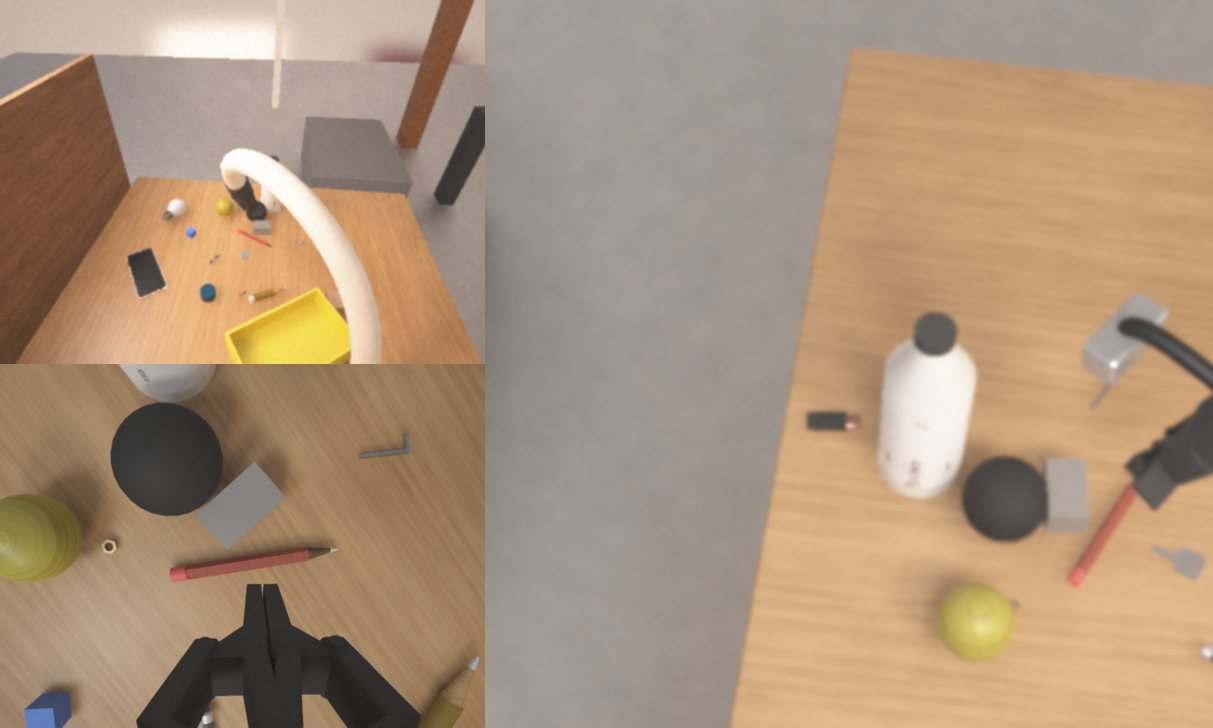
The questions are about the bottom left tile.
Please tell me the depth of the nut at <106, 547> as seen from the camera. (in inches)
8.8 inches
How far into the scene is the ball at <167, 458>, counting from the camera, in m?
0.157 metres
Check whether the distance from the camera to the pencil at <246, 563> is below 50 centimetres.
Yep
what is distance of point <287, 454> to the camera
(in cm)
22.2 centimetres
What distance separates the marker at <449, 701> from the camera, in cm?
22.5 centimetres
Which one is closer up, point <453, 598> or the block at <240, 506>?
The block at <240, 506>
